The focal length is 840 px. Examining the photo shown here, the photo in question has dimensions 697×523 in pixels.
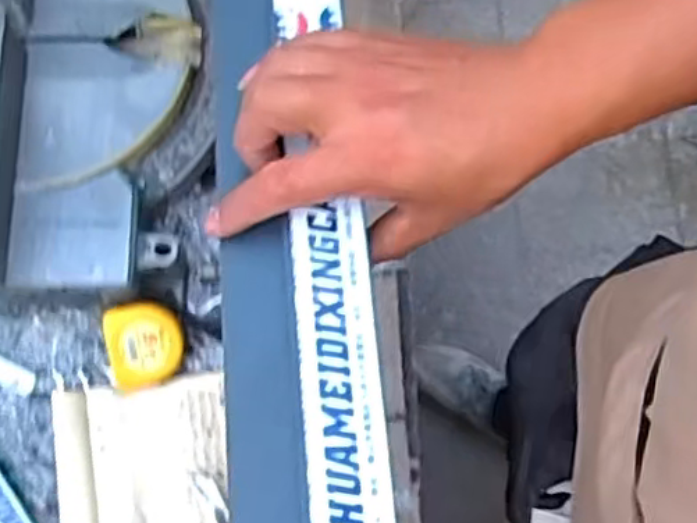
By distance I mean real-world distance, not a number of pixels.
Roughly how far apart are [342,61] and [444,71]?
0.163ft

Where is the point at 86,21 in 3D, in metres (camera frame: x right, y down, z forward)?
(-0.242, -0.223, 0.768)

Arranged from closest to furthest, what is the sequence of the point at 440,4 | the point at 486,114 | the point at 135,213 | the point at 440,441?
the point at 486,114 < the point at 135,213 < the point at 440,441 < the point at 440,4

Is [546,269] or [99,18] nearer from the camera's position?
[99,18]

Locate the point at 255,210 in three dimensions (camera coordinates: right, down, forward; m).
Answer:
(-0.046, -0.025, 0.411)

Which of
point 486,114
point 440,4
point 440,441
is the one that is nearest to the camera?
point 486,114

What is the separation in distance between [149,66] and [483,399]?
0.807 meters

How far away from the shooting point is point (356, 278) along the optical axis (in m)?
0.422

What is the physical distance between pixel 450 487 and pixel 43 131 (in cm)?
94.6

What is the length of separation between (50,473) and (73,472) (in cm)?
3.2

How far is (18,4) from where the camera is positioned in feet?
2.446

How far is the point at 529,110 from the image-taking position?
1.320 ft

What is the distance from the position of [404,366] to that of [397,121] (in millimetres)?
389

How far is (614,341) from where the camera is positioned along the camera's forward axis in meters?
0.551

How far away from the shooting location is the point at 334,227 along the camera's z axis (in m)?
0.432

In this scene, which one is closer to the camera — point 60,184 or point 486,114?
point 486,114

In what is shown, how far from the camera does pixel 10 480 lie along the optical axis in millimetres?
709

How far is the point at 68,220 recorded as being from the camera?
0.705 m

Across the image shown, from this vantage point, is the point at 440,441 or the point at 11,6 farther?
the point at 440,441

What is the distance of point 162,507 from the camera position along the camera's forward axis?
70.0 cm

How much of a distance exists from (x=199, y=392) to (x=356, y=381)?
36.1 centimetres

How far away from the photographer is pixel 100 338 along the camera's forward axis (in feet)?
2.449

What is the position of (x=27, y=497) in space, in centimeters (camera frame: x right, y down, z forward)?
(-27.8, 20.5, 71.1)
